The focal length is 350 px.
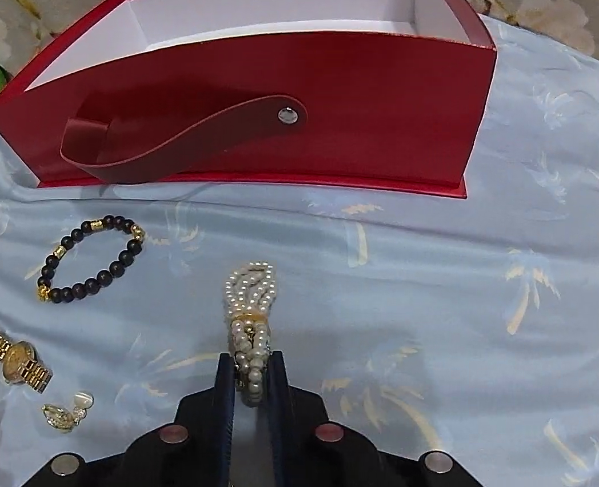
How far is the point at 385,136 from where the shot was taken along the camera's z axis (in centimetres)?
17.0

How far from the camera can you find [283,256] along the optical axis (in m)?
0.17

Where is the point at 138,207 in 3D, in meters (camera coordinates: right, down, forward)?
(-0.097, -0.023, 0.199)

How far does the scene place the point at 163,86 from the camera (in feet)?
0.53

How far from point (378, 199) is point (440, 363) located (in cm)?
9.5

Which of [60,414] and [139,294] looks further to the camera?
[139,294]

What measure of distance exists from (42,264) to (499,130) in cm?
33.7

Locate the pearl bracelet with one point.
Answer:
[250,305]

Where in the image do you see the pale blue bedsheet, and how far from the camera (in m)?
(479, 294), 0.146 m

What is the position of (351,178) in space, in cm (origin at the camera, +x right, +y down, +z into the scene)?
(3.0, -3.7, 19.9)

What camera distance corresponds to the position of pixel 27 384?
124 mm

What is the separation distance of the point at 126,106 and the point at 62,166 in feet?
0.33

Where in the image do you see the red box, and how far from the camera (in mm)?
(250, 122), 170 mm

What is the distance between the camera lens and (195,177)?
21.1cm

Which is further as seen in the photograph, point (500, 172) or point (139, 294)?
point (500, 172)

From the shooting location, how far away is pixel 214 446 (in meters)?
0.07

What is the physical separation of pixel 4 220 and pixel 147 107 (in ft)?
0.57

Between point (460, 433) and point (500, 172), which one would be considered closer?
point (460, 433)

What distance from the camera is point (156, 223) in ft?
0.62

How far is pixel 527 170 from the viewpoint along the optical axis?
0.20 m
